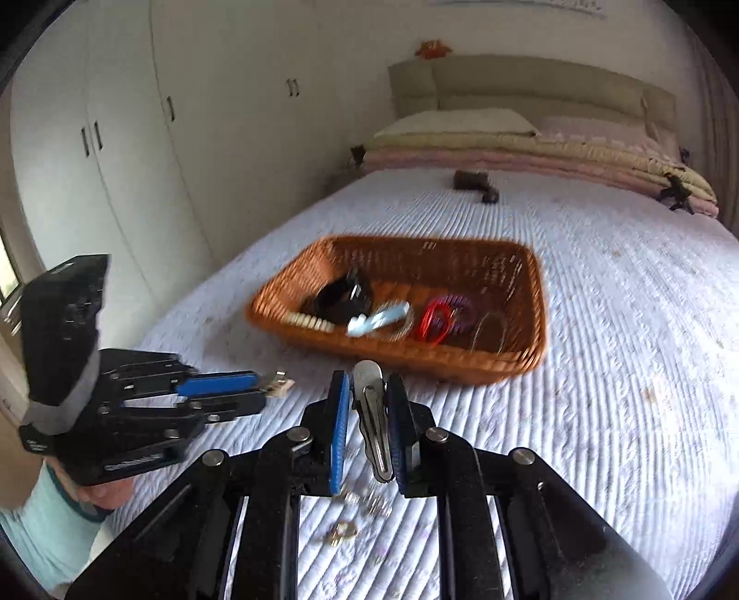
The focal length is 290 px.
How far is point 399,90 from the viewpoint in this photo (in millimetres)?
1389

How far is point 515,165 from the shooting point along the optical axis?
2.958ft

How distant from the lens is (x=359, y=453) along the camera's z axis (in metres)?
0.207

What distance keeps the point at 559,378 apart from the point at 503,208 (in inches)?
18.74

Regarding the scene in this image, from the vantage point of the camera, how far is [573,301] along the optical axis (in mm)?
291

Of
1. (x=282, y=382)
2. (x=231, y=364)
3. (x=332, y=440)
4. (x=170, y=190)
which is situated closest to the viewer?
(x=332, y=440)

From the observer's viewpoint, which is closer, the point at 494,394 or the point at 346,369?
the point at 494,394

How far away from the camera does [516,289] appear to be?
27.8 centimetres

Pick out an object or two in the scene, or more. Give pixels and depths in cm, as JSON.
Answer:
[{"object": "wide bed", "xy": [600, 286], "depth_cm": 30.1}]

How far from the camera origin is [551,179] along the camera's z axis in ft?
2.543

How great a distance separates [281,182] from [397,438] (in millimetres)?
1700

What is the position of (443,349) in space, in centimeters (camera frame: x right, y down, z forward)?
(5.3, 3.0, 19.6)

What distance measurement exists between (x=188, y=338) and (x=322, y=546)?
0.357m

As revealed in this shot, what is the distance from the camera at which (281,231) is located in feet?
2.202

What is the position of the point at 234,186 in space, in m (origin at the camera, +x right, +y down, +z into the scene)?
(-0.676, -0.609, 1.229)

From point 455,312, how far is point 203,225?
4.157 ft

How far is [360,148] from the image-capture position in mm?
1861

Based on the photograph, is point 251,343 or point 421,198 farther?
point 421,198
